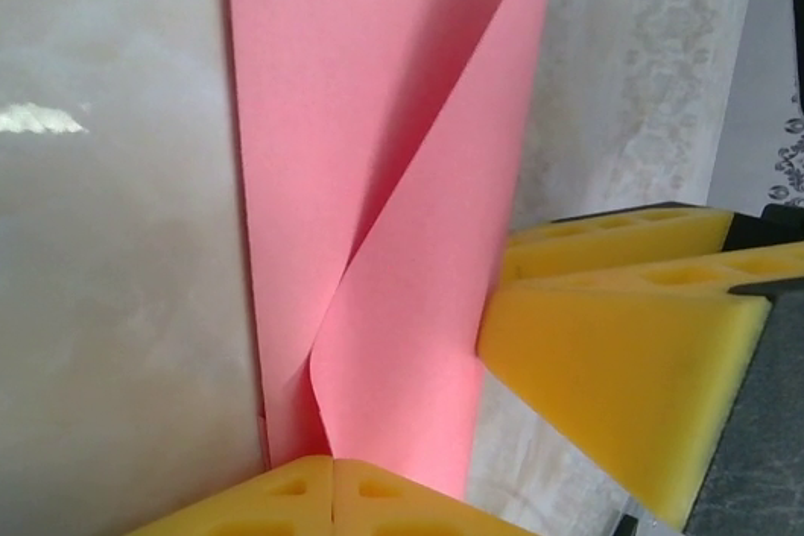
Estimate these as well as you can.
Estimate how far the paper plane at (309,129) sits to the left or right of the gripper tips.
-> left by 4 mm
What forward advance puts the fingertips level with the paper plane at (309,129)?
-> 11 mm
